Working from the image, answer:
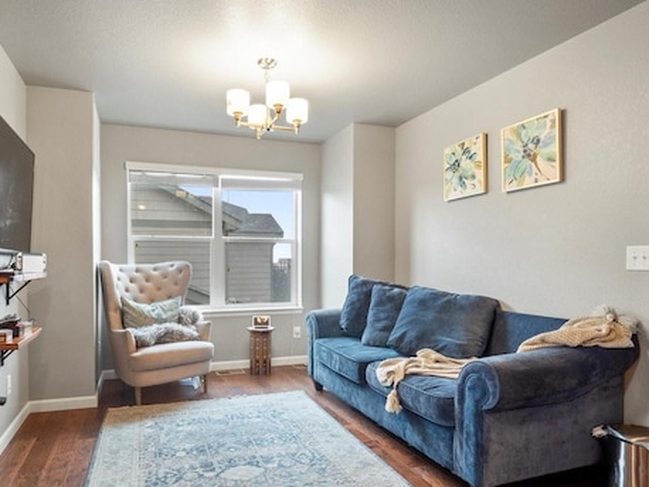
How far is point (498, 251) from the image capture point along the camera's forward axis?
127 inches

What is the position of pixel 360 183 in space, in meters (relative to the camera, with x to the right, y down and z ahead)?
(0.34, -0.58, 4.40)

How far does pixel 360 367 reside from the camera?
9.81 feet

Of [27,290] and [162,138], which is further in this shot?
[162,138]

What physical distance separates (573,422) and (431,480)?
77cm

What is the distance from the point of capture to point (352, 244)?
436 centimetres

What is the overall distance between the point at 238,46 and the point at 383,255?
7.97 ft

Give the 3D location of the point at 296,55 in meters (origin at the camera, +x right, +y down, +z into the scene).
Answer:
(-0.19, -1.22, 2.95)

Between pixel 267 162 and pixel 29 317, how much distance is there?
277cm

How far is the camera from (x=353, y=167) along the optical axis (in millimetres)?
4401

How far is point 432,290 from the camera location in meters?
3.41

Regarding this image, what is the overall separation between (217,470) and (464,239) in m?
2.47

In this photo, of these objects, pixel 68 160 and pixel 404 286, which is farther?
pixel 404 286

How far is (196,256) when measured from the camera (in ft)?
15.2

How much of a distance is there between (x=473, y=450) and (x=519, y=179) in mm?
1838

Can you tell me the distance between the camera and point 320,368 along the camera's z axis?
12.2ft

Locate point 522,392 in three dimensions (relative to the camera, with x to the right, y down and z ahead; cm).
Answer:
(90, 69, 202)

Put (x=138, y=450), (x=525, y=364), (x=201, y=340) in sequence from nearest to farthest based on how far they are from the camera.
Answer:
(x=525, y=364)
(x=138, y=450)
(x=201, y=340)

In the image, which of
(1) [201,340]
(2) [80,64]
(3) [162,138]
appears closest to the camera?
(2) [80,64]

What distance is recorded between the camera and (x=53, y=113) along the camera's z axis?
3.33m

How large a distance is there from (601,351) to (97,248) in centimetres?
375

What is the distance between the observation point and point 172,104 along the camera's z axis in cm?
376

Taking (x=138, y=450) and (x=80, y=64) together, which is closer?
(x=138, y=450)
